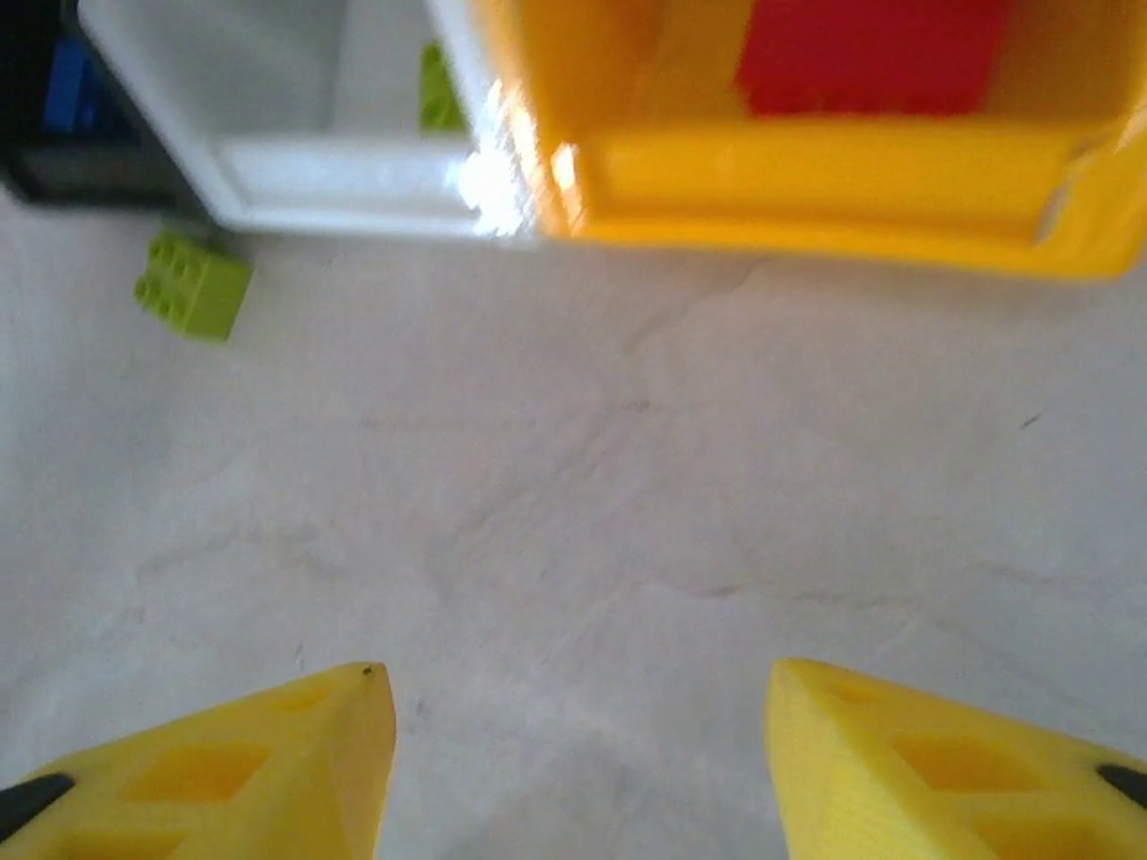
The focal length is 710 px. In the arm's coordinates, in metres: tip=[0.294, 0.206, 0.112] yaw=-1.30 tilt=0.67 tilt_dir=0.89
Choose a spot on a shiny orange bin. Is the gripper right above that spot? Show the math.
Shiny orange bin: at (807, 180)
Spot straight below the gripper: (736, 588)
Offset right in the image ≈ 0.026 m
Offset up in the image ≈ 0.087 m
Image right, in the arm's axes = (cos(yaw), sin(yaw)) = (cos(-1.30), sin(-1.30)) = (0.267, -0.964)
Image up, in the arm's axes = (-sin(yaw), cos(yaw)) = (0.964, 0.267)
Move = offset right × image right + offset up × image up = 0.026 × (0.267, -0.964) + 0.087 × (0.964, 0.267) = (0.091, -0.002) m
New position = tip + move = (0.294, 0.206) + (0.091, -0.002) = (0.385, 0.204) m
Length of the move = √(0.091² + (-0.002)²) = 0.091 m
Lined up (within 0.02 m)? 0.091 ≥ 0.02, so no
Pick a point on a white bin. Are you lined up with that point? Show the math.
White bin: at (341, 174)
Spot straight below the gripper: (736, 588)
Offset right in the image ≈ -0.094 m
Offset up in the image ≈ 0.113 m
Image right, in the arm's axes = (cos(yaw), sin(yaw)) = (cos(-1.30), sin(-1.30)) = (0.267, -0.964)
Image up, in the arm's axes = (-sin(yaw), cos(yaw)) = (0.964, 0.267)
Move = offset right × image right + offset up × image up = -0.094 × (0.267, -0.964) + 0.113 × (0.964, 0.267) = (0.084, 0.121) m
New position = tip + move = (0.294, 0.206) + (0.084, 0.121) = (0.378, 0.327) m
Length of the move = √(0.084² + 0.121²) = 0.147 m
Lined up (within 0.02 m)? 0.147 ≥ 0.02, so no
